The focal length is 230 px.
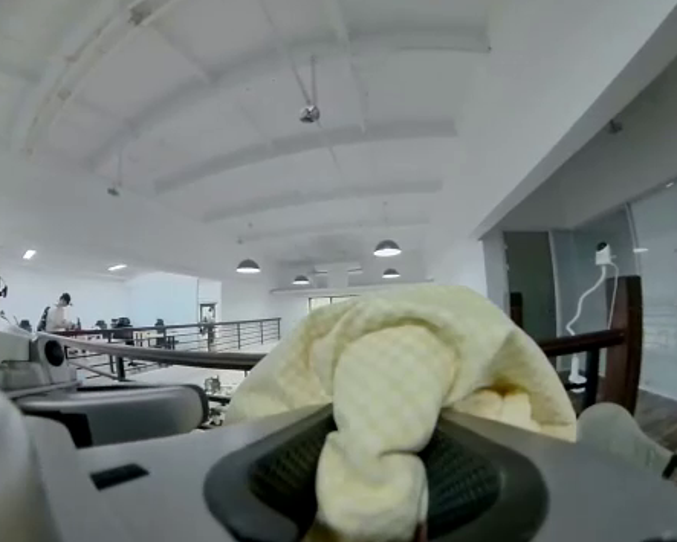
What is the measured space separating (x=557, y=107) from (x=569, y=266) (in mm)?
3036

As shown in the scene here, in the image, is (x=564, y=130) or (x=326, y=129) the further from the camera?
(x=326, y=129)

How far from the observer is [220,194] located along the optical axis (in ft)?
14.554

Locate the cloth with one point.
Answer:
(387, 396)

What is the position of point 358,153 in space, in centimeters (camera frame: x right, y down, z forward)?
(26.0, -181.6, 340.0)

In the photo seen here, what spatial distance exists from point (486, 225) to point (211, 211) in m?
5.290

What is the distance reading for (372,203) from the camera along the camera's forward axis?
15.553 ft

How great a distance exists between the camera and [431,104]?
2.376 metres

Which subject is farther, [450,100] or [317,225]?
[317,225]

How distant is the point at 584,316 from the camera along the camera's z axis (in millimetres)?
2275

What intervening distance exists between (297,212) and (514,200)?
4319mm

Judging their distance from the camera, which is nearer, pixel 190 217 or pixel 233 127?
pixel 233 127

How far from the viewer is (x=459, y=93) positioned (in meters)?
2.125

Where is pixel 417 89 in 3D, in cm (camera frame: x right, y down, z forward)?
(80.2, -208.9, 218.1)

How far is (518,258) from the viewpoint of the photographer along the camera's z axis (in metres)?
2.823

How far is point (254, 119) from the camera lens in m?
2.734

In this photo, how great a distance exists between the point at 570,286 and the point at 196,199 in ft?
22.708

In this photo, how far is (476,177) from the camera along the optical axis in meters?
2.328
